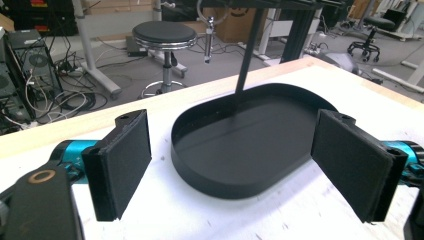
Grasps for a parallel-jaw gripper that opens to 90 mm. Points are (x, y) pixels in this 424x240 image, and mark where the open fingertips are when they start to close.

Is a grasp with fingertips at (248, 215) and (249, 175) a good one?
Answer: Yes

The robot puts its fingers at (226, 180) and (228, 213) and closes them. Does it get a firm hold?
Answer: Yes

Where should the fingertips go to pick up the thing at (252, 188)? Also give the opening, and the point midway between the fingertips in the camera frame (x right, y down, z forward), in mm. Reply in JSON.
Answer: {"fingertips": [[250, 179], [258, 205]], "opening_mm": 33, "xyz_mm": [49, 82, 246]}

